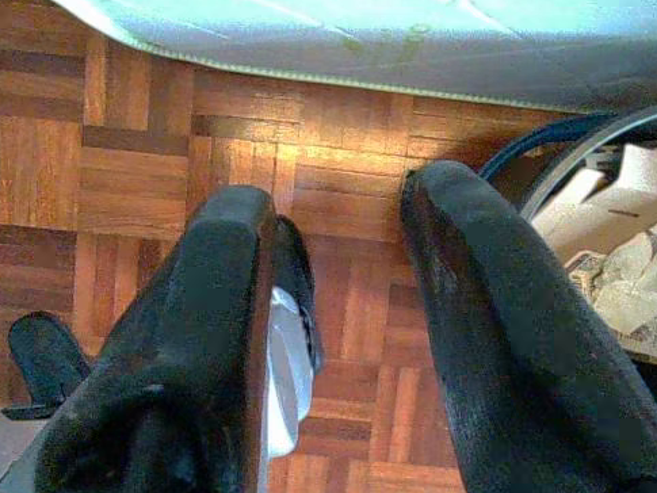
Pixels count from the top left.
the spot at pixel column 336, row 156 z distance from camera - 65.9 centimeters
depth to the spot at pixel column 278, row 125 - 65.5 centimeters
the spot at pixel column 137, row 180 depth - 67.3 centimeters
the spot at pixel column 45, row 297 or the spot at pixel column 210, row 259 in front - the spot at pixel column 210, row 259
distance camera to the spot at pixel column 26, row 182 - 67.8 centimeters
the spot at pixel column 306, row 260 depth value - 67.9 centimeters
